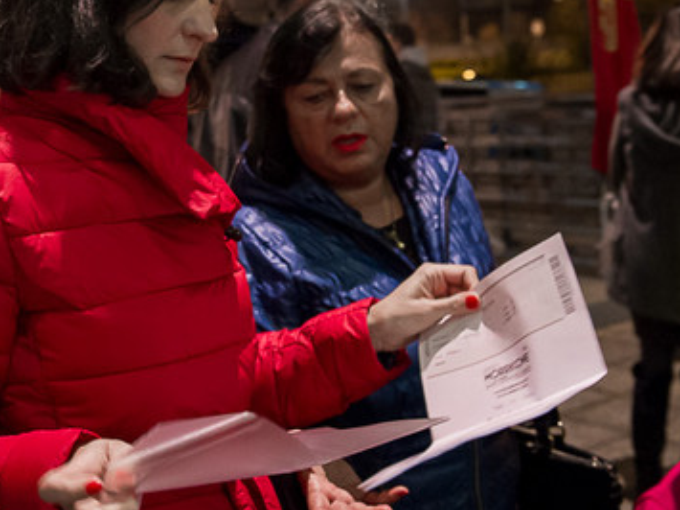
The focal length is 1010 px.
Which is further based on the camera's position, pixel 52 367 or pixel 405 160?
pixel 405 160

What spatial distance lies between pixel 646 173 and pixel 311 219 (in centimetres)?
257

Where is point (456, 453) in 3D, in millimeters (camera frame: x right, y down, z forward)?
(228, 391, 2077)

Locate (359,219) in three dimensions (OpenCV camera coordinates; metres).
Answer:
(0.04, -0.08, 2.12)

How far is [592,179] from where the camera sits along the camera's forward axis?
9.45m

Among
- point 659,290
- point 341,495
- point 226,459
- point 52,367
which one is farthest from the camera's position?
point 659,290

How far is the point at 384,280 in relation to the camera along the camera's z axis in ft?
6.95

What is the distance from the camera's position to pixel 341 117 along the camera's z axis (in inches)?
85.2

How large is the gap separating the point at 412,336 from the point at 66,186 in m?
0.67

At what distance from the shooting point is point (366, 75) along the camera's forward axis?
7.24 feet

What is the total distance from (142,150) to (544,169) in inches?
339

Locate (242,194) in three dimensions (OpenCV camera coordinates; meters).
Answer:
(-0.22, -0.14, 2.24)

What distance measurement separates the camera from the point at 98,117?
141 cm

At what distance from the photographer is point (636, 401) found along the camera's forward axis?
4.50m

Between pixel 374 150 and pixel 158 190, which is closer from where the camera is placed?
pixel 158 190

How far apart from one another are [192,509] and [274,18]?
2.65m

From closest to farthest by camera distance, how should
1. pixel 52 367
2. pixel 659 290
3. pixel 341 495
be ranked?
1. pixel 52 367
2. pixel 341 495
3. pixel 659 290

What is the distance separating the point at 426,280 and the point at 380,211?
1.75ft

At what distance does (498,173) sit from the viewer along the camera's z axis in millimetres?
10180

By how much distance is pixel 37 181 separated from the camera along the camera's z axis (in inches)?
54.5

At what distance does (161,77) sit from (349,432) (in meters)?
0.58

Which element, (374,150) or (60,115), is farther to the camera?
(374,150)

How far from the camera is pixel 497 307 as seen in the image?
5.68 feet
